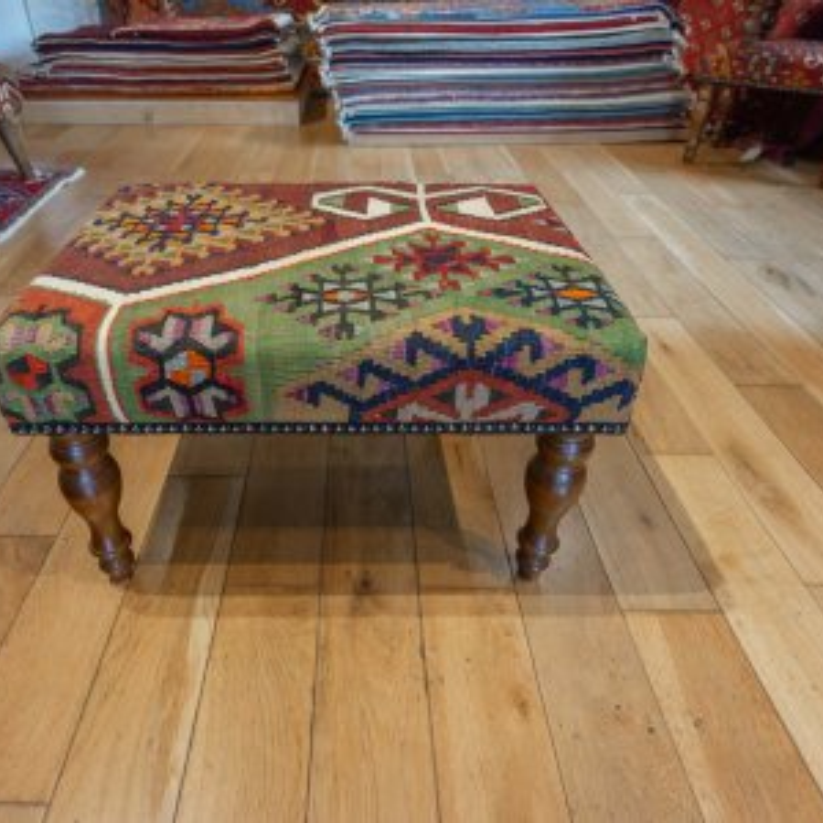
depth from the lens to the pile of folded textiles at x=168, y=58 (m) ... 3.3
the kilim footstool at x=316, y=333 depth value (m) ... 0.9
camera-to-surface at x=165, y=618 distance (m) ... 1.1
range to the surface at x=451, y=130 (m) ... 3.0
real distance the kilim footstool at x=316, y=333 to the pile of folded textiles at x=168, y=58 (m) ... 2.8
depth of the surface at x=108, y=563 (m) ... 1.1
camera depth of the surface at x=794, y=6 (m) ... 2.6
